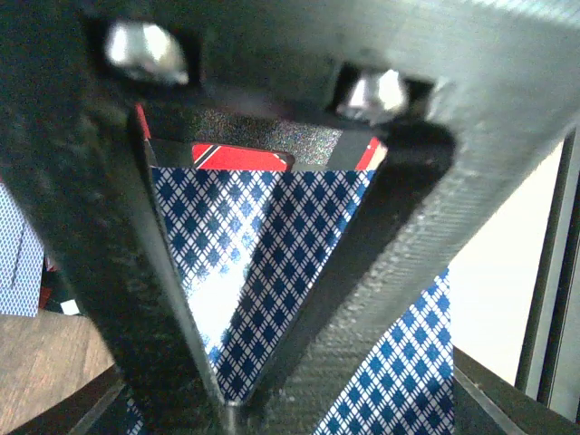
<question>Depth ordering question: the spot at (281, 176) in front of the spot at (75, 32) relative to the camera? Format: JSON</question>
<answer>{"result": false}</answer>
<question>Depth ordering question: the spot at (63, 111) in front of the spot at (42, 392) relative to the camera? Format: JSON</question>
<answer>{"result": true}</answer>
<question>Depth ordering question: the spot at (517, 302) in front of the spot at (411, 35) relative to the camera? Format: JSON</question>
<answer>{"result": false}</answer>
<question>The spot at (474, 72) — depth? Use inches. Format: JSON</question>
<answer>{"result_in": 1.3}</answer>
